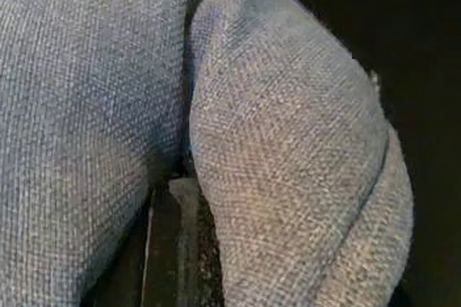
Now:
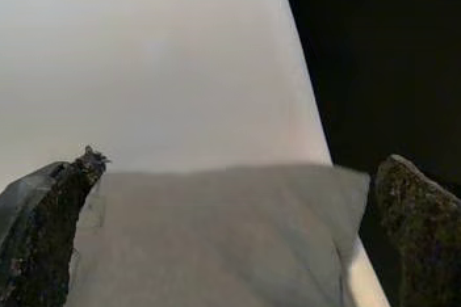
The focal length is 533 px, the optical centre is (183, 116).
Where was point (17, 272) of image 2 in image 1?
on the gripper
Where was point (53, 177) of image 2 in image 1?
on the gripper
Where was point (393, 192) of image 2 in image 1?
on the gripper
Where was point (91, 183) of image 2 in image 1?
on the gripper
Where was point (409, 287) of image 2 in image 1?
on the gripper
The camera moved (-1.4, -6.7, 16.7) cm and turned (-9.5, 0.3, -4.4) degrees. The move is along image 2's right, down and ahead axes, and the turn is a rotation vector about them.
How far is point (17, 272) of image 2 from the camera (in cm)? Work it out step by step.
Same point in image 1: it moves with the camera, so can't triangulate
Depth by eye ≈ 7.5 cm
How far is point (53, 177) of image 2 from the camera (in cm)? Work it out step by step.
Same point in image 1: it moves with the camera, so can't triangulate
Depth by eye ≈ 9.4 cm
